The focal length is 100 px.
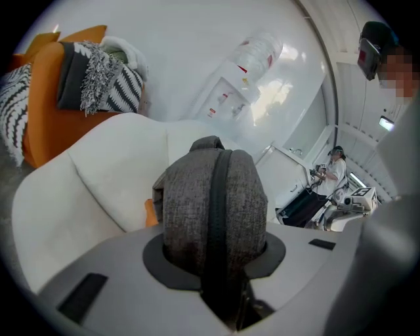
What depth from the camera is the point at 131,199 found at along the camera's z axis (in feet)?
0.51

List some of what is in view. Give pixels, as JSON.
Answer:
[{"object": "striped throw", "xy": [108, 82]}, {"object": "orange chair", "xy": [46, 112]}]

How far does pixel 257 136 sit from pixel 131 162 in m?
1.12

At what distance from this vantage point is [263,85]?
27.00 inches

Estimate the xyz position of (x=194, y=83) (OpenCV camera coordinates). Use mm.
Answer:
(-113, -601, 573)

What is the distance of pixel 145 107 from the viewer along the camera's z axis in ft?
1.87

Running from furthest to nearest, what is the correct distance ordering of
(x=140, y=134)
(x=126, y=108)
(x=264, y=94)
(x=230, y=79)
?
(x=264, y=94) > (x=230, y=79) > (x=126, y=108) > (x=140, y=134)

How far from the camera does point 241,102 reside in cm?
46.8

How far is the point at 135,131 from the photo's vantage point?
19.1 centimetres

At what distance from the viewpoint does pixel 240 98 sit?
1.472 ft

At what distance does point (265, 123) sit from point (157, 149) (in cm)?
108.5

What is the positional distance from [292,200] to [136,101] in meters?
2.27

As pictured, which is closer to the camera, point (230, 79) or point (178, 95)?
point (230, 79)

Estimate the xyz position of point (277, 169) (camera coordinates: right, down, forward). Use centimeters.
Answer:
(76.1, 1.6, 99.4)

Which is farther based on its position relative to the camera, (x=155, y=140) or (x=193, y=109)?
(x=193, y=109)

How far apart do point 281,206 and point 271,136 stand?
1186 millimetres

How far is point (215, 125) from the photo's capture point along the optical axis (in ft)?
1.72

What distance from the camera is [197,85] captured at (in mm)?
589
